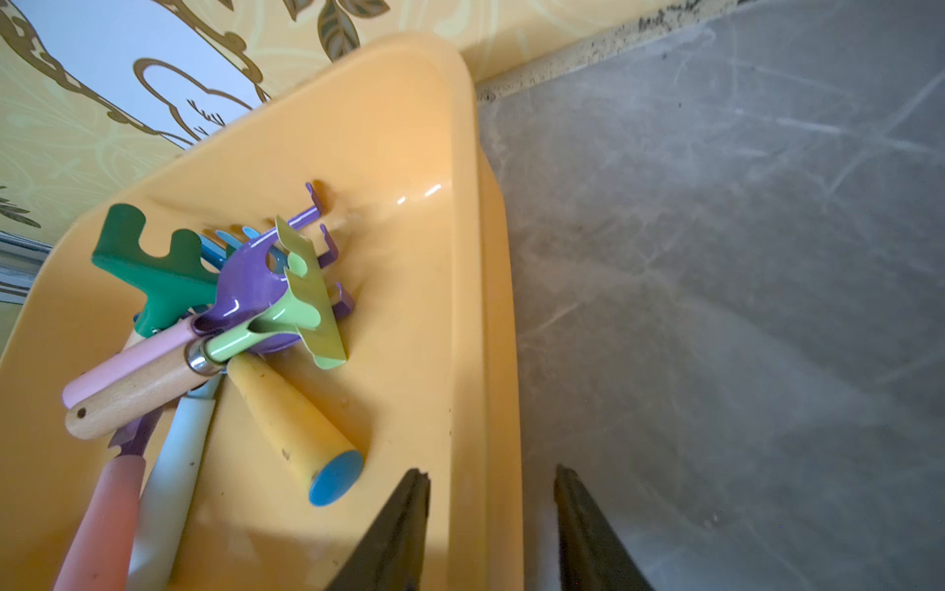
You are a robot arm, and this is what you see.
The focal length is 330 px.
Q1. If the wrist camera rolled 180 degrees about its lens axis, on which side of the yellow handle at (320, 454) would the pale blue handle at (169, 489) appear, left or right?
A1. Right

Q2. In a mirrored copy of this image, which would be further left, the yellow handle at (320, 454) or the pale blue handle at (169, 489)?
A2. The yellow handle

